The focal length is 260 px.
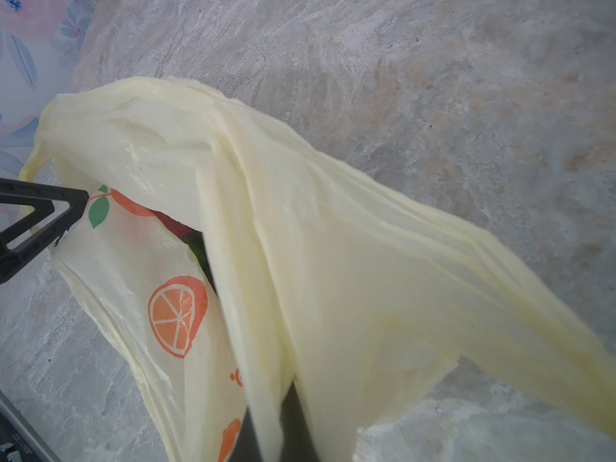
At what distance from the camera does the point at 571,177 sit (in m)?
0.21

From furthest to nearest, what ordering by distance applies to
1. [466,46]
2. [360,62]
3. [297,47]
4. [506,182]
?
[297,47], [360,62], [466,46], [506,182]

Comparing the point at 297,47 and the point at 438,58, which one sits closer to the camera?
the point at 438,58

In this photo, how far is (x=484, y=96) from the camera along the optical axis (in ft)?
0.79

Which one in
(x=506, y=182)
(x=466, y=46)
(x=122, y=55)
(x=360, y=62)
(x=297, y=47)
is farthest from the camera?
(x=122, y=55)

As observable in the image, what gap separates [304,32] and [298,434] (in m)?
0.36

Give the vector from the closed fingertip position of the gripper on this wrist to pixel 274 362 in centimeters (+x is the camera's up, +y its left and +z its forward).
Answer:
(0.8, 0.1, -0.4)

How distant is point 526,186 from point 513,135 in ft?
0.13

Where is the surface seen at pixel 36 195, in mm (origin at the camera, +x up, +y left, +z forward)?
(25, 201, 168)

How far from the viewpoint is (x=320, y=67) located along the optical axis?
0.961ft

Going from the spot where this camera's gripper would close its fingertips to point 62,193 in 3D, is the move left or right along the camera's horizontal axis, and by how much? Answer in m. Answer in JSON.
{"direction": "left", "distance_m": 0.181}

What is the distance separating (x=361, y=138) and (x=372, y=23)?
12.5 cm

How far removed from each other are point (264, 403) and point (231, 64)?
37.4 centimetres

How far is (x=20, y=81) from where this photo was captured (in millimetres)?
434

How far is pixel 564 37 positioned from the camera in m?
0.23

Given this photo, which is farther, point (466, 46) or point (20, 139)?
point (20, 139)

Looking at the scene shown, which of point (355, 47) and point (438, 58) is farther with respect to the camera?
point (355, 47)

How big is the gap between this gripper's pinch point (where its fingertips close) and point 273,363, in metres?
0.009

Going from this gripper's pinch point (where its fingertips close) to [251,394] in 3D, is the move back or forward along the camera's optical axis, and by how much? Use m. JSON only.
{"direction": "back", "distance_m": 0.020}

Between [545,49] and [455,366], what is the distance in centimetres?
24.5

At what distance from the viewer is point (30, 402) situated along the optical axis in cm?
31.4

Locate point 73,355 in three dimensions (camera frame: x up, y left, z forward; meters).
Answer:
(-0.156, 0.313, 0.309)

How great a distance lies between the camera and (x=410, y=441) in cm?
20.1

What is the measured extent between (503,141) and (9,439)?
64.6 centimetres

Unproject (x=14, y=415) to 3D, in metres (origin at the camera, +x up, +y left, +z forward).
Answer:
(-0.243, 0.411, 0.312)

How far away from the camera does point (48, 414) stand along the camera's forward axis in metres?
0.30

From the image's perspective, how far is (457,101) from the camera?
0.802 feet
